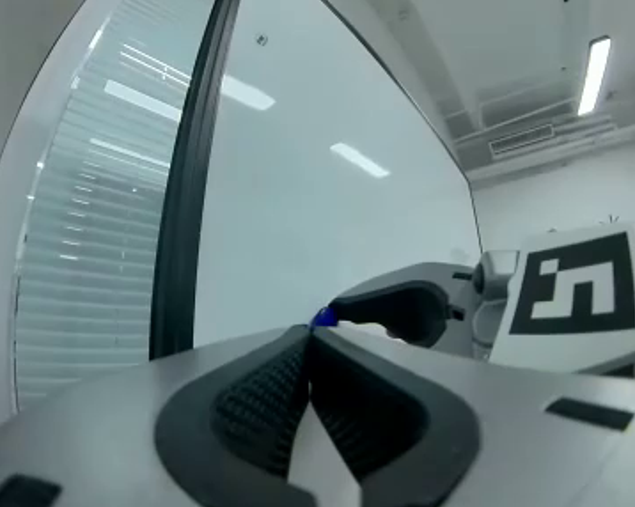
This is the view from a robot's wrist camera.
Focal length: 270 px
**Looking at this photo, what's the depth of the spot at pixel <311, 100>? Round it. Say it as you would aloud.**
ten inches

**Am I right that the spot at pixel <527, 77> is closer to the camera than the spot at pixel <155, 75>, or not?**
no

**In this photo, does the spot at pixel <504, 132> lie less than 200 inches from the point the shot was taken from?**
yes

